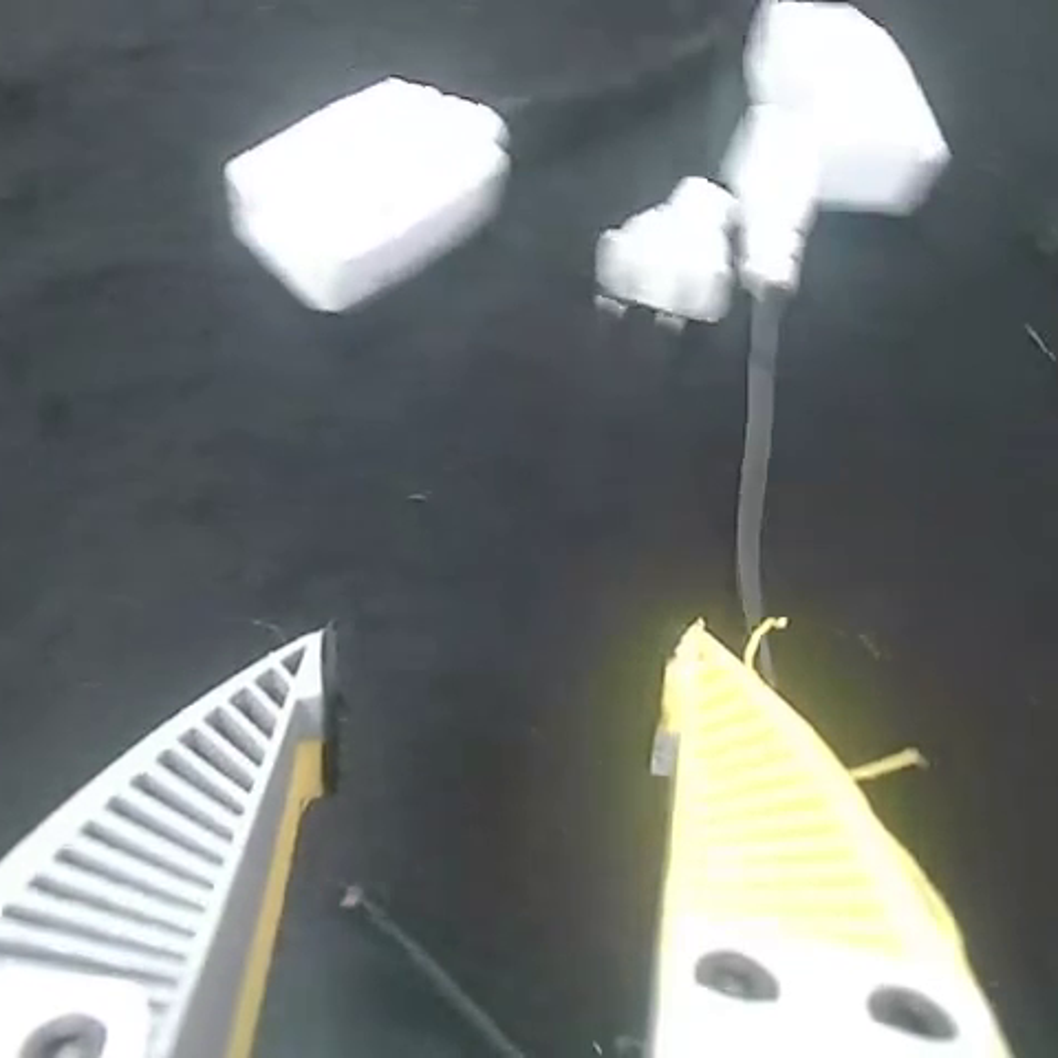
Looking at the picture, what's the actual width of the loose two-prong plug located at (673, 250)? 3.0 centimetres.
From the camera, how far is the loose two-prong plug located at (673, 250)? 22.0 centimetres.
